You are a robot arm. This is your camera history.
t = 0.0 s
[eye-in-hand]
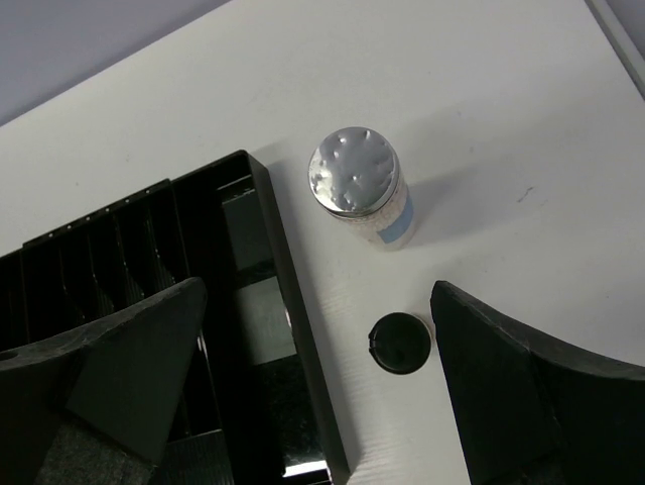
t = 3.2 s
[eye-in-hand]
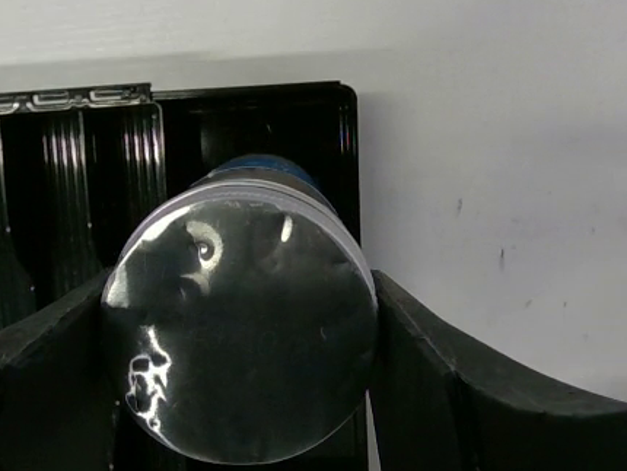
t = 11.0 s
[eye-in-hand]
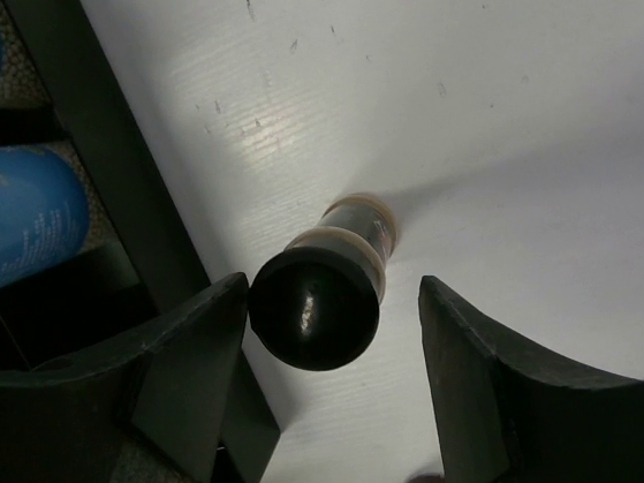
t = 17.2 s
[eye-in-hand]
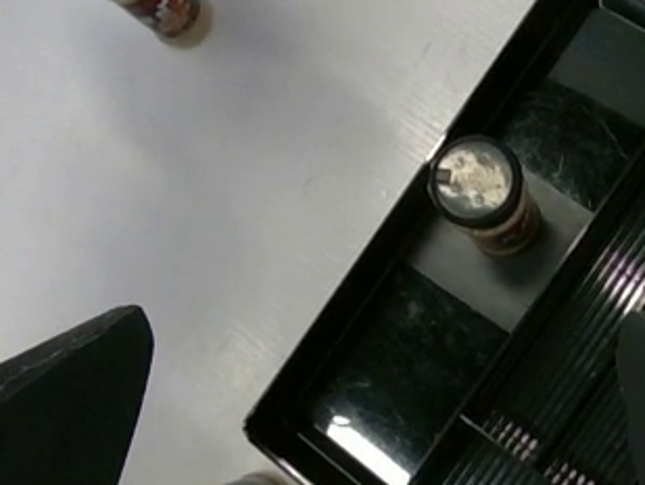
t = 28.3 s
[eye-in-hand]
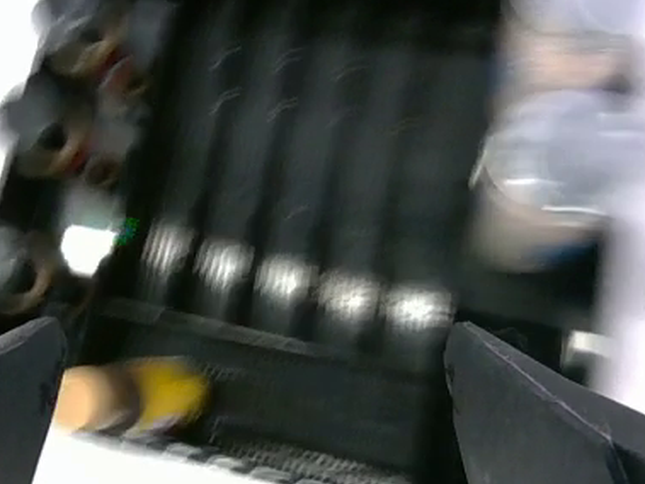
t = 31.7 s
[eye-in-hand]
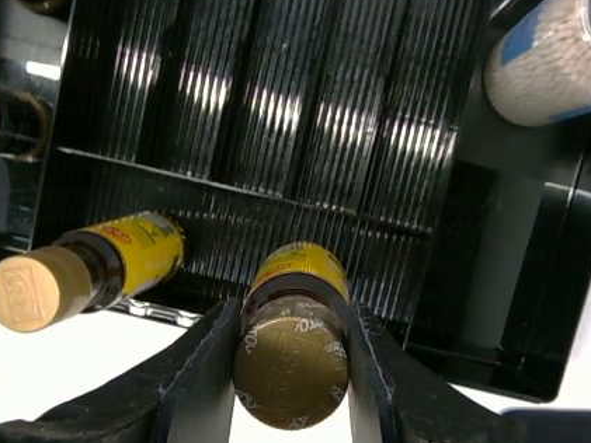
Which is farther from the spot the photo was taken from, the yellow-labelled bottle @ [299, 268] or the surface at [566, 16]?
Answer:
The surface at [566, 16]
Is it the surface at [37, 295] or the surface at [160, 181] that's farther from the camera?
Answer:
The surface at [160, 181]
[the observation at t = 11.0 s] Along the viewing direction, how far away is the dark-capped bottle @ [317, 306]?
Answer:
0.139 m
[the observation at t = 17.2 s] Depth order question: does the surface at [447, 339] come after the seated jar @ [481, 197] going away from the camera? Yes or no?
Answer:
Yes
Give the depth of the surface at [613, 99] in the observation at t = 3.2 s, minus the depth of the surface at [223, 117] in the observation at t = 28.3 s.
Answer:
-0.151 m
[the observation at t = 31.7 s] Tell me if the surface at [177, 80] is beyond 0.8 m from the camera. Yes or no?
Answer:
No
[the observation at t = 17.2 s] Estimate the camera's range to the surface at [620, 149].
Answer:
0.431 m
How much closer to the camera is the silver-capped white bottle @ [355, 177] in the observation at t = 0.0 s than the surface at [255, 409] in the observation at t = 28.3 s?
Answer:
0.178 m
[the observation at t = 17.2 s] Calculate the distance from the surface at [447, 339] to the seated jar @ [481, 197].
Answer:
0.121 m
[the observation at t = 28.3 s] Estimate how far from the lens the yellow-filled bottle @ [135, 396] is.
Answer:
0.326 m
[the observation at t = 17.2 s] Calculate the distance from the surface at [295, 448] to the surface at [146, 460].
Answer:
0.107 m
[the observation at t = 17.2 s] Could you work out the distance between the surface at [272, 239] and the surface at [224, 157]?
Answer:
0.062 m
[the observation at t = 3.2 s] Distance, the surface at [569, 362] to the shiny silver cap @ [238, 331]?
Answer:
0.272 m
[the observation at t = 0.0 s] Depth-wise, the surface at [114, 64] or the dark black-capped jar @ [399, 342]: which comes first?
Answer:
The dark black-capped jar @ [399, 342]
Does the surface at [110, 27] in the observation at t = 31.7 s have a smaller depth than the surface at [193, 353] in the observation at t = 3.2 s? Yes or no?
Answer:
No
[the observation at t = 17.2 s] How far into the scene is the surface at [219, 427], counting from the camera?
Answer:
0.493 m
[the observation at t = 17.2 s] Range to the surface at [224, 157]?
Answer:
0.516 m
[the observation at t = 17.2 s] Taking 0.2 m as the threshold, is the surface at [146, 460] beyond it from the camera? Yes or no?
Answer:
Yes
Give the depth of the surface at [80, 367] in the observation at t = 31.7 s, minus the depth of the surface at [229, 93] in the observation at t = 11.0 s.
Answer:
0.126 m
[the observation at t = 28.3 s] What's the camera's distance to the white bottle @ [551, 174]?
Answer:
0.290 m
